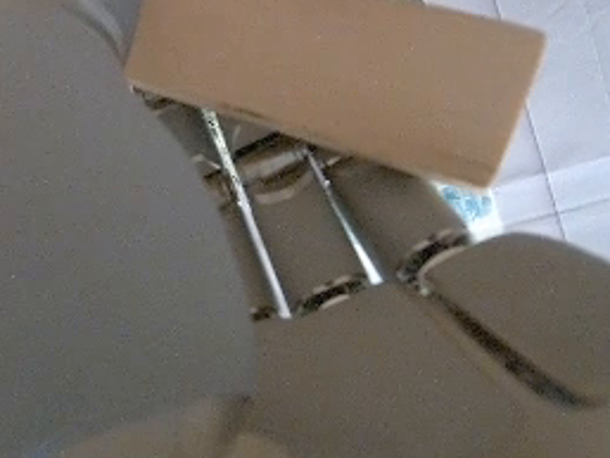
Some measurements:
The camera's distance to point (513,181) is greater than its distance to point (608,17) by 8 centimeters.
Point (582,58) is at a depth of 53 centimeters.
Along the camera's viewing axis, point (518,214) is 61 centimeters out.
Relative to the camera, point (371,107) sits at a depth of 11 centimeters.
Along the camera's viewing axis, point (561,186) is 59 centimeters out.
From where the picture was taken, point (558,188) is about 59 centimeters away.
